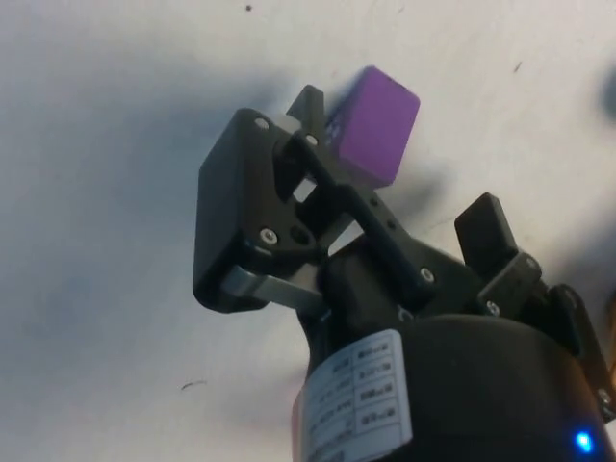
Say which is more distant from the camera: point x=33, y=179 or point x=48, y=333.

point x=48, y=333

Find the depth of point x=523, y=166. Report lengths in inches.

11.0 inches

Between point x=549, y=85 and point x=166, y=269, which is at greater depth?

point x=166, y=269

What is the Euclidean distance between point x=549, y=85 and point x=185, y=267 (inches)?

7.5 inches

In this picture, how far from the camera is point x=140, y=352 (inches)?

13.2 inches

